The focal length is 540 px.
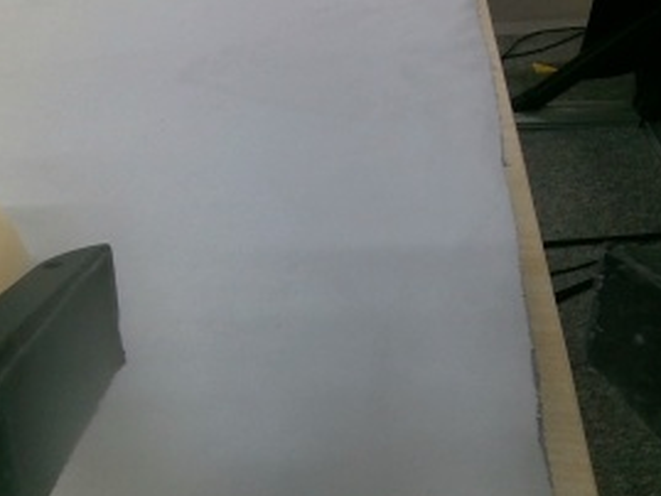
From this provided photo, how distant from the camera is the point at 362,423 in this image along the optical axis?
0.127 meters

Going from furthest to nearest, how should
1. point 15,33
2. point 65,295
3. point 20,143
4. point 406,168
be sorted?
point 15,33, point 20,143, point 406,168, point 65,295

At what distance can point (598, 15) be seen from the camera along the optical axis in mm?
1346

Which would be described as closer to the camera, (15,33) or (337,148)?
(337,148)

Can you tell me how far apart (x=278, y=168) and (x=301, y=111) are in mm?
35

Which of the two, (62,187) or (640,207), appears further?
(640,207)

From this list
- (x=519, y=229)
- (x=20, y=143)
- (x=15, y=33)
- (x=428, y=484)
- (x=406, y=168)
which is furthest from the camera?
(x=15, y=33)

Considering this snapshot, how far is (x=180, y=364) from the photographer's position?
140 mm

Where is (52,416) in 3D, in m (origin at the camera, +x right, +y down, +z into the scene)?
(-0.037, 0.023, 0.070)

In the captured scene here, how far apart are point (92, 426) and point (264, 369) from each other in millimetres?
44

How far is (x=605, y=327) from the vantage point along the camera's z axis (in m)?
0.086

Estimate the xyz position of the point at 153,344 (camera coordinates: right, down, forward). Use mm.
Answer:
(-48, 26, 144)

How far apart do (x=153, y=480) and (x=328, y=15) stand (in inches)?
8.98

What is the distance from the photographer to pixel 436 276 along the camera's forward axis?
0.506ft

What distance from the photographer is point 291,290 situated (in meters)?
0.153

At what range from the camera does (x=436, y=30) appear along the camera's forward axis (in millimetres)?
249

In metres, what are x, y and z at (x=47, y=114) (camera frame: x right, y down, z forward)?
(-0.123, -0.058, 0.225)

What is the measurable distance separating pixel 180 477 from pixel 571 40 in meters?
1.883

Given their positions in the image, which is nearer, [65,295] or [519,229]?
[65,295]

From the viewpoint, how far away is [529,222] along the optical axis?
16.7cm

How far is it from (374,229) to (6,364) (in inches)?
4.71

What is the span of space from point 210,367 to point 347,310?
0.040m

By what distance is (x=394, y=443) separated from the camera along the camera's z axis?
12.4cm
